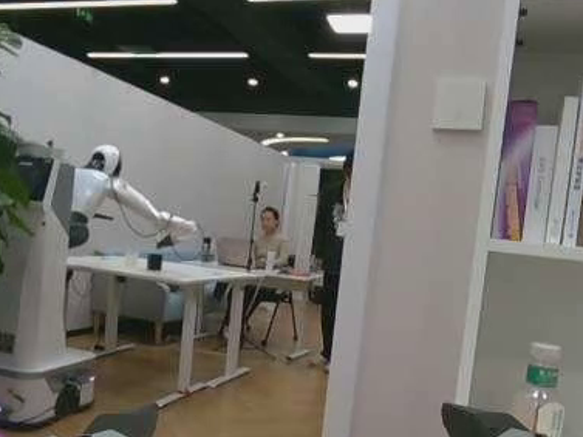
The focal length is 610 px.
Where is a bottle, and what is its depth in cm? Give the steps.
Position in the image: (537, 406)
Opposite edges: (517, 395), (557, 395)
Size in pixels = 557 − 517 = 40 px
Actual size ≈ 5.3 cm
Distance from the camera = focal length × actual size ÷ size in pixels = 610 × 5.3 ÷ 40 = 80.8 cm
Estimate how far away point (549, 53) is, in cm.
101.8
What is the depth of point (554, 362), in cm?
84.3
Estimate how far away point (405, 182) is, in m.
1.130
